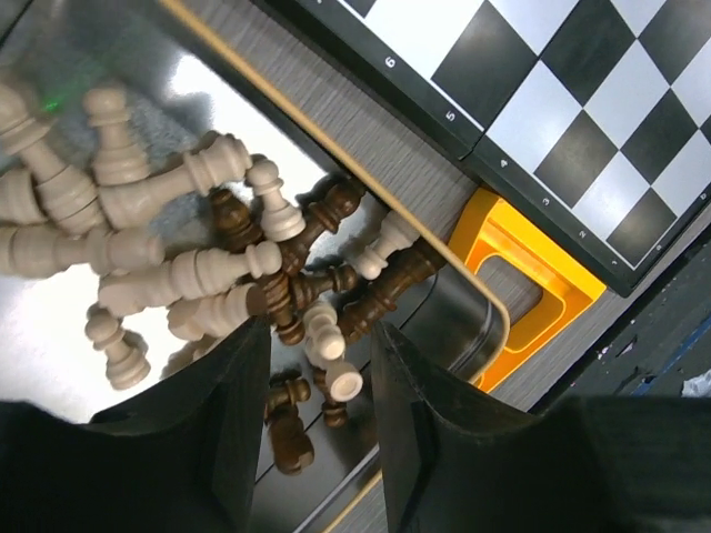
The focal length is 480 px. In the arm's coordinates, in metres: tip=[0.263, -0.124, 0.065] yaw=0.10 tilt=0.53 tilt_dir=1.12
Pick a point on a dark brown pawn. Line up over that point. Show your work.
Dark brown pawn: at (324, 213)
Where the gripper would land: (289, 280)
Offset right in the image ~ 0.014 m
Offset up in the image ~ 0.024 m
Image right, in the arm's axes = (cos(yaw), sin(yaw)) = (cos(0.10), sin(0.10)) = (0.995, 0.100)
Image up, in the arm's axes = (-sin(yaw), cos(yaw)) = (-0.100, 0.995)
Move = offset right * image right + offset up * image up = 0.014 * (0.995, 0.100) + 0.024 * (-0.100, 0.995) = (0.012, 0.025) m
Target = tip + move = (0.263, -0.124) + (0.012, 0.025) = (0.275, -0.099) m
Length of the move = sqrt(0.012**2 + 0.025**2) = 0.028 m
Lined up before moving (within 0.02 m)? 0.028 >= 0.02, so no
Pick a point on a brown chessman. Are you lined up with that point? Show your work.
Brown chessman: at (292, 446)
Where the gripper would land: (289, 280)
Offset right in the image ~ -0.004 m
Offset up in the image ~ -0.069 m
Image right, in the arm's axes = (cos(yaw), sin(yaw)) = (cos(0.10), sin(0.10)) = (0.995, 0.100)
Image up, in the arm's axes = (-sin(yaw), cos(yaw)) = (-0.100, 0.995)
Move = offset right * image right + offset up * image up = -0.004 * (0.995, 0.100) + (-0.069) * (-0.100, 0.995) = (0.003, -0.069) m
Target = tip + move = (0.263, -0.124) + (0.003, -0.069) = (0.266, -0.193) m
Length of the move = sqrt(0.003**2 + (-0.069)**2) = 0.069 m
Lined up (within 0.02 m)? 0.069 >= 0.02, so no
